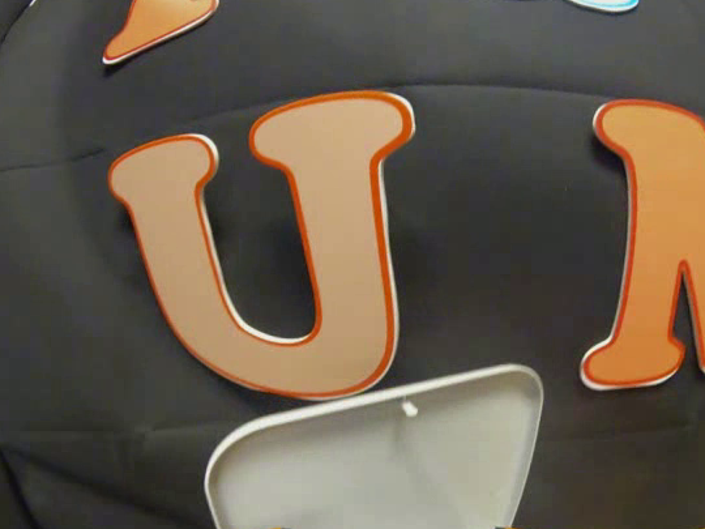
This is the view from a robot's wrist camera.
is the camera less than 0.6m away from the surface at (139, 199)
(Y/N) Y
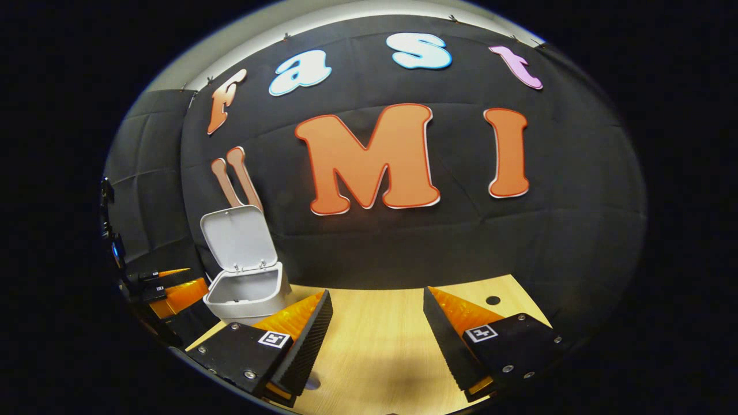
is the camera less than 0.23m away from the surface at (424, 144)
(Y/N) N
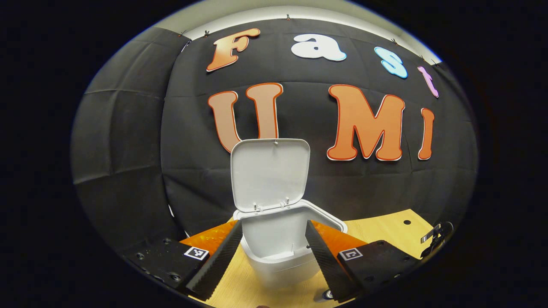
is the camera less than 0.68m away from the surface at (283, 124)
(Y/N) Y
